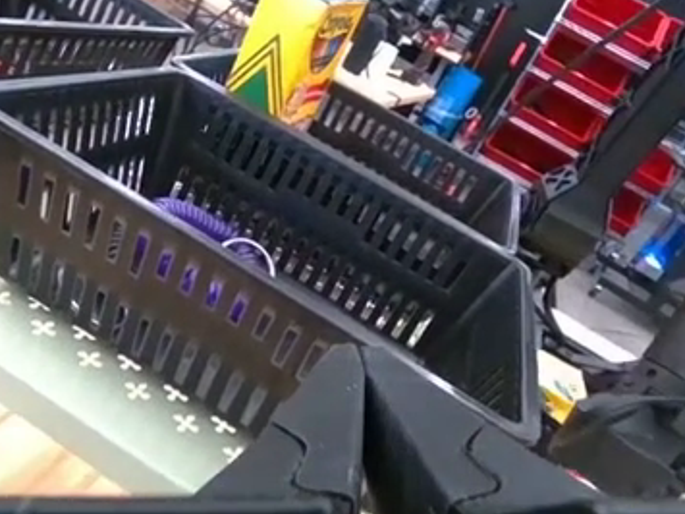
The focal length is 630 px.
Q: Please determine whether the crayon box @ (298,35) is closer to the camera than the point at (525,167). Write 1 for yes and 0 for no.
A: 1
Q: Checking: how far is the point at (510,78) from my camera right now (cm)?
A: Estimated at 395.9 cm.
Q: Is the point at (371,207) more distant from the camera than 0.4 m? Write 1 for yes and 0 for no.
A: 0
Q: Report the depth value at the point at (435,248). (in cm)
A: Roughly 23.0 cm from the viewpoint.
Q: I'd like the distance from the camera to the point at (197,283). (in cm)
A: 14.8 cm, roughly.
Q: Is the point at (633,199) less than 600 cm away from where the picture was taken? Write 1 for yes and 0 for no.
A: 1
